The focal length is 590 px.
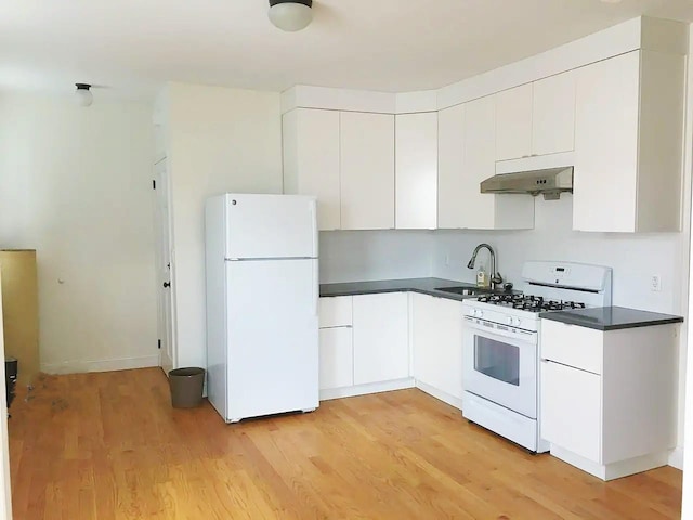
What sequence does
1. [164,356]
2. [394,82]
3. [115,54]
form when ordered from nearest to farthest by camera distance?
1. [115,54]
2. [394,82]
3. [164,356]

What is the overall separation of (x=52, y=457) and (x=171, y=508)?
1.10 metres

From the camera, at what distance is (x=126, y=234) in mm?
5594

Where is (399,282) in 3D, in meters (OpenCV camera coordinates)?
(0.48, 0.20, 5.31)

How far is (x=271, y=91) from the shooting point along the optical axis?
4859mm

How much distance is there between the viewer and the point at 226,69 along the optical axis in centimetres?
417

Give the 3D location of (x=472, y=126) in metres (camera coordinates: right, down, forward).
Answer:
(0.96, -1.02, 4.45)

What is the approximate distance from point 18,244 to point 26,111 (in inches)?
46.3

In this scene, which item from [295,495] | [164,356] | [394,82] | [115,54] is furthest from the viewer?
[164,356]

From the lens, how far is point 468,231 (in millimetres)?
5133

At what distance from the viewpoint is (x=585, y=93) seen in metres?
3.46

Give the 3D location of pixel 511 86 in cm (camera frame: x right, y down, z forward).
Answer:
(114, -120, 405)

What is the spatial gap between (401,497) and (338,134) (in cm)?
286

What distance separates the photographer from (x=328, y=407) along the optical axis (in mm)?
4516

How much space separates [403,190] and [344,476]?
8.24ft

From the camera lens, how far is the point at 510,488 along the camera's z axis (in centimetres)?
316

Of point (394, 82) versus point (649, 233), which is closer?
point (649, 233)

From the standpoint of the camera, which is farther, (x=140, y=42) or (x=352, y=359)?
(x=352, y=359)

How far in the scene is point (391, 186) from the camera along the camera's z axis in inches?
196

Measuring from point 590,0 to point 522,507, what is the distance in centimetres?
255

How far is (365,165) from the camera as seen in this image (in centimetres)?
490

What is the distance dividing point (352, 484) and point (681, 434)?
193cm

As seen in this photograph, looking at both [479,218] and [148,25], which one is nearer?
[148,25]
